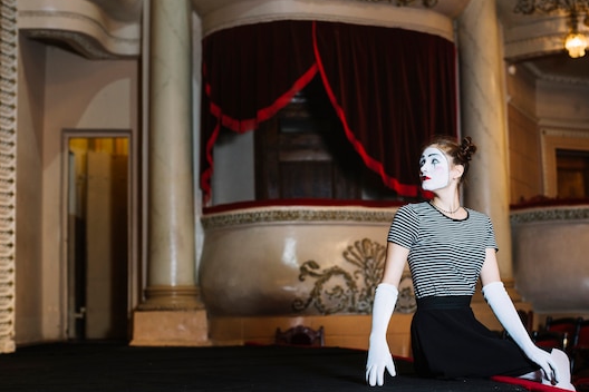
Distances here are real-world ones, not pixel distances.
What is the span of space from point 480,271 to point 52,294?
6164mm

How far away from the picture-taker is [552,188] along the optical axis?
1038cm

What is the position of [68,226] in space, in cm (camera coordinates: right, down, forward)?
(-229, 31, 968)

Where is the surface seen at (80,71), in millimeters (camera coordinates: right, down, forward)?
(-2068, -1205, 9206)

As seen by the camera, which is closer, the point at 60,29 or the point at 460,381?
the point at 460,381

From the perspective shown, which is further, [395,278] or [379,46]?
[379,46]

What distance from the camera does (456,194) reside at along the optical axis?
366 cm

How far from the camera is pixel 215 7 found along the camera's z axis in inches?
330

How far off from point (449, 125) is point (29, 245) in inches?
154

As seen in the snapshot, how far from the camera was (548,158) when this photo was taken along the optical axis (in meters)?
10.4

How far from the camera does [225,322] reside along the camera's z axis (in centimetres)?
801

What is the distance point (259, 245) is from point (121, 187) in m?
3.17

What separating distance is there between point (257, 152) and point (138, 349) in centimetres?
239

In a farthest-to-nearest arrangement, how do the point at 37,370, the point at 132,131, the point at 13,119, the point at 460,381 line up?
1. the point at 132,131
2. the point at 13,119
3. the point at 37,370
4. the point at 460,381

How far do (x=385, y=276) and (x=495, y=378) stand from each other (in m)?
0.54

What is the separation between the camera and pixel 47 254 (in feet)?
29.4

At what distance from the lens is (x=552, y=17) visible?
892 cm

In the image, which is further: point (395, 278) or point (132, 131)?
point (132, 131)

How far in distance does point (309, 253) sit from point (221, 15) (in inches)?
89.7

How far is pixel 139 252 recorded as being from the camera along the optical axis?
353 inches

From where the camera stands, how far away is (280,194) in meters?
8.79

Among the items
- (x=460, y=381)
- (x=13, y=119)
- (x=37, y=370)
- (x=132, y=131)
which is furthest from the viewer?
(x=132, y=131)

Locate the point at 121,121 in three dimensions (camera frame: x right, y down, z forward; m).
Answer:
(-1.67, -0.72, 9.17)
